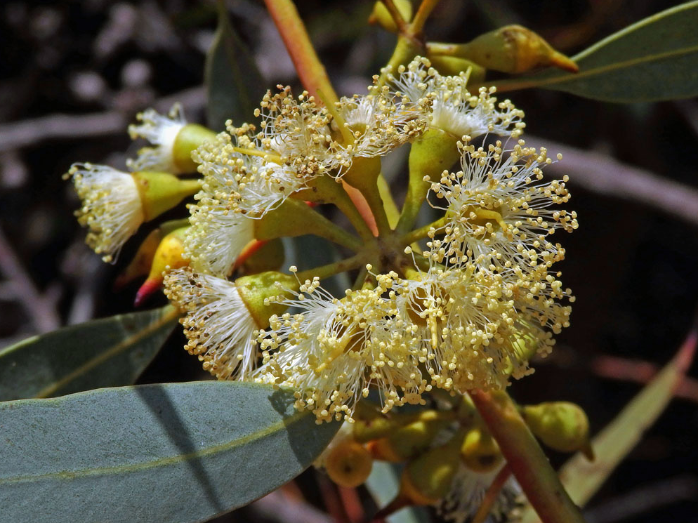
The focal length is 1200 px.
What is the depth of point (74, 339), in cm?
15.6
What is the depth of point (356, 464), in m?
0.142
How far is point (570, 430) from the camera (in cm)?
14.2
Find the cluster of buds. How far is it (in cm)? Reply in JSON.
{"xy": [402, 268], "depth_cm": 13.3}
